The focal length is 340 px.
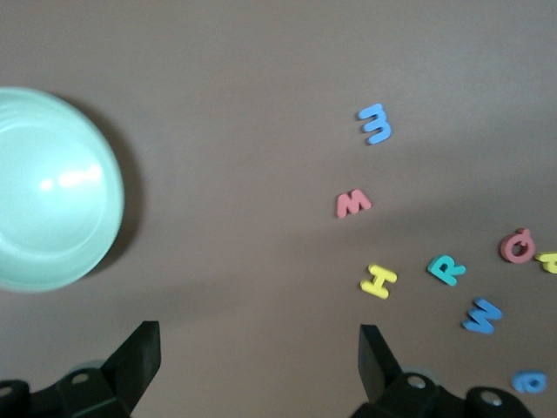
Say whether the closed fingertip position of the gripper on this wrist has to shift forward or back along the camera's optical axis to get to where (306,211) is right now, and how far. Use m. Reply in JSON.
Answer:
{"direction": "forward", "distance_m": 0.199}

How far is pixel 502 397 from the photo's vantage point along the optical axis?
9.4 cm

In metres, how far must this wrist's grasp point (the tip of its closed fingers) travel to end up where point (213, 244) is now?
0.215

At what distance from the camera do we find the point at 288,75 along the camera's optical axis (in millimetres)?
340

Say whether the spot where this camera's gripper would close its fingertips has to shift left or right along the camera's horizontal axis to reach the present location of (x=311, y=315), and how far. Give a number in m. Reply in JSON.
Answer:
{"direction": "right", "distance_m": 0.044}

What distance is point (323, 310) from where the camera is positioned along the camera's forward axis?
383 millimetres

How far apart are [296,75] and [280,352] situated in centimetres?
30.5

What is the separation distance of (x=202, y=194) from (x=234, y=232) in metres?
0.053

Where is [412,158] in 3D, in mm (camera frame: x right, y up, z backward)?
(140, 58, -357)

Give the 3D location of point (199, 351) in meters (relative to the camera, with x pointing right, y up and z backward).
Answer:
(-0.094, -0.160, -0.388)

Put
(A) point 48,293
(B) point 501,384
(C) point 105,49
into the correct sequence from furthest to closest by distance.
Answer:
(B) point 501,384, (A) point 48,293, (C) point 105,49

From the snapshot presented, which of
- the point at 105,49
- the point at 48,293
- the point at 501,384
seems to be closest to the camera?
the point at 105,49

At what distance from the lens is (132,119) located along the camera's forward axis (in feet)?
1.129

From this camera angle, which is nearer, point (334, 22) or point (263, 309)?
point (334, 22)

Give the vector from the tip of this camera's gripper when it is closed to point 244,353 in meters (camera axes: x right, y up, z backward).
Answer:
(-0.032, -0.100, -0.226)

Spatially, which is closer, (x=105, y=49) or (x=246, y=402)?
(x=105, y=49)

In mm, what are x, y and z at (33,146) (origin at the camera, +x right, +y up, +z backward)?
(-254, 68, -343)

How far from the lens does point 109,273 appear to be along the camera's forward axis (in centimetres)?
37.0

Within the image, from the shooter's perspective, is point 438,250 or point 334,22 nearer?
point 334,22

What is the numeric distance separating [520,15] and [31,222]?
21.48 inches

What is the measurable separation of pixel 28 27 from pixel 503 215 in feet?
1.732

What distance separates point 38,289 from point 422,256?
16.12 inches

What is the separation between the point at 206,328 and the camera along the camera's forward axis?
0.384 metres

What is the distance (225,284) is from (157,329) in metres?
0.227

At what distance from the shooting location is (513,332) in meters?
0.392

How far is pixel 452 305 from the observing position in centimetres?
38.5

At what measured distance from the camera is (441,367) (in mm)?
398
